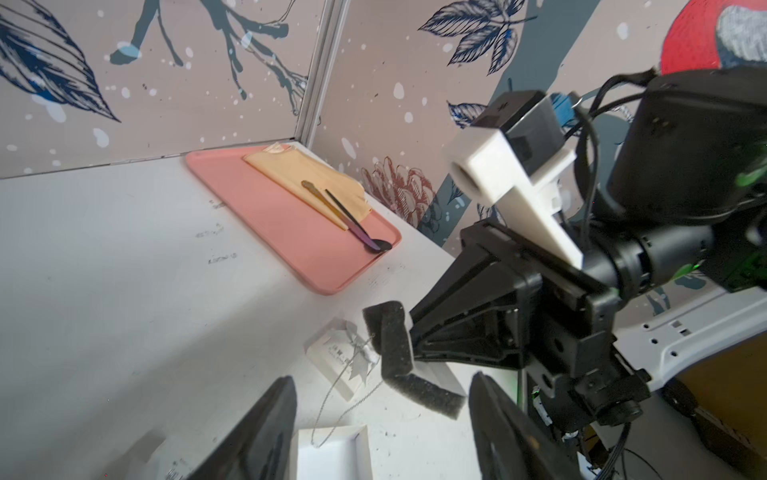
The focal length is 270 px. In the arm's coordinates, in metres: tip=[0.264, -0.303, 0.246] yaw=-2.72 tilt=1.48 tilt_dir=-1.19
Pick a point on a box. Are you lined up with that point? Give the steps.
Box: at (339, 461)
Where the gripper would land if lowered straight down: below the picture
Offset right in the picture: about 0.052 m
Offset up in the picture: about 0.060 m
Picture right, in the arm's axes = (cos(yaw), sin(yaw)) = (cos(-2.72), sin(-2.72)) = (-0.912, -0.409)
Picture up, in the arm's axes = (-sin(yaw), cos(yaw)) = (0.409, -0.912)
Move = offset right * picture right + offset up * picture up = 0.052 * (-0.912, -0.409) + 0.060 * (0.409, -0.912) = (-0.023, -0.076) m
New position = tip + move = (0.264, -0.303) + (-0.023, -0.076) = (0.241, -0.379) m
Length of the move = sqrt((-0.023)^2 + (-0.076)^2) = 0.079 m
Lined up (within 0.02 m)? 0.079 >= 0.02, so no
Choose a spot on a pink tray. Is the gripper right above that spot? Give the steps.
Pink tray: at (320, 251)
Where the gripper would land if lowered straight down: below the picture
Offset right in the picture: about -0.025 m
Offset up in the picture: about 0.332 m
Picture right, in the arm's axes = (cos(yaw), sin(yaw)) = (cos(-2.72), sin(-2.72)) = (-0.912, -0.409)
Picture up, in the arm's axes = (-sin(yaw), cos(yaw)) = (0.409, -0.912)
Move = offset right * picture right + offset up * picture up = -0.025 * (-0.912, -0.409) + 0.332 * (0.409, -0.912) = (0.159, -0.293) m
New position = tip + move = (0.264, -0.303) + (0.159, -0.293) = (0.423, -0.596) m
Length of the move = sqrt(0.159^2 + (-0.293)^2) = 0.333 m
Lined up (within 0.02 m)? 0.333 >= 0.02, so no
